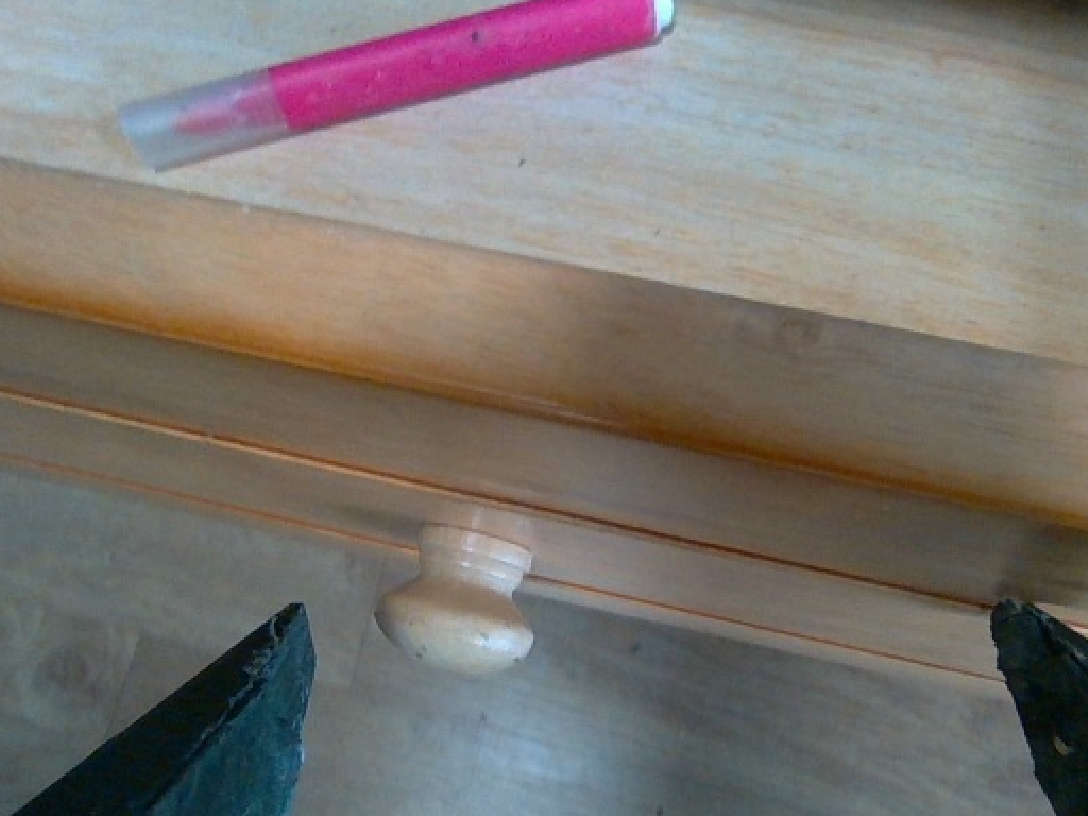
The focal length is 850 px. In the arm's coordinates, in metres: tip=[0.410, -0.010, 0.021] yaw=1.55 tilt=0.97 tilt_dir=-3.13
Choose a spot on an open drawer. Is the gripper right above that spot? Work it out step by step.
Open drawer: pixel (787, 372)
Spot straight below the gripper: (623, 788)
Gap right in the image ≈ 0.012 m
Gap up in the image ≈ 0.013 m
Image right, in the arm's axes = (cos(yaw), sin(yaw)) = (cos(1.55), sin(1.55)) = (0.021, 1.000)
Image up, in the arm's axes = (-sin(yaw), cos(yaw)) = (-1.000, 0.021)
Move = gap right × image right + gap up × image up = 0.012 × (0.021, 1.000) + 0.013 × (-1.000, 0.021) = (-0.013, 0.012) m
New position = tip + move = (0.410, -0.010) + (-0.013, 0.012) = (0.397, 0.002) m
Distance to move = √((-0.013)² + 0.012²) = 0.018 m
Lined up (within 0.02 m)? 0.018 < 0.02, so yes
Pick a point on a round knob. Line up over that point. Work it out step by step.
Round knob: pixel (457, 604)
Spot straight below the gripper: (623, 788)
Gap right in the image ≈ -0.024 m
Gap up in the image ≈ 0.005 m
Image right, in the arm's axes = (cos(yaw), sin(yaw)) = (cos(1.55), sin(1.55)) = (0.021, 1.000)
Image up, in the arm's axes = (-sin(yaw), cos(yaw)) = (-1.000, 0.021)
Move = gap right × image right + gap up × image up = -0.024 × (0.021, 1.000) + 0.005 × (-1.000, 0.021) = (-0.006, -0.024) m
New position = tip + move = (0.410, -0.010) + (-0.006, -0.024) = (0.404, -0.034) m
Distance to move = √((-0.006)² + (-0.024)²) = 0.025 m
Lined up to begin with (within 0.02 m)? 0.025 ≥ 0.02, so no
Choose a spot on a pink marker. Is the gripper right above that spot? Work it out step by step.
Pink marker: pixel (426, 66)
Spot straight below the gripper: (623, 788)
Gap right in the image ≈ -0.040 m
Gap up in the image ≈ 0.117 m
Image right, in the arm's axes = (cos(yaw), sin(yaw)) = (cos(1.55), sin(1.55)) = (0.021, 1.000)
Image up, in the arm's axes = (-sin(yaw), cos(yaw)) = (-1.000, 0.021)
Move = gap right × image right + gap up × image up = -0.040 × (0.021, 1.000) + 0.117 × (-1.000, 0.021) = (-0.118, -0.038) m
New position = tip + move = (0.410, -0.010) + (-0.118, -0.038) = (0.292, -0.048) m
Distance to move = √((-0.118)² + (-0.038)²) = 0.124 m
Lined up (within 0.02 m)? 0.124 ≥ 0.02, so no
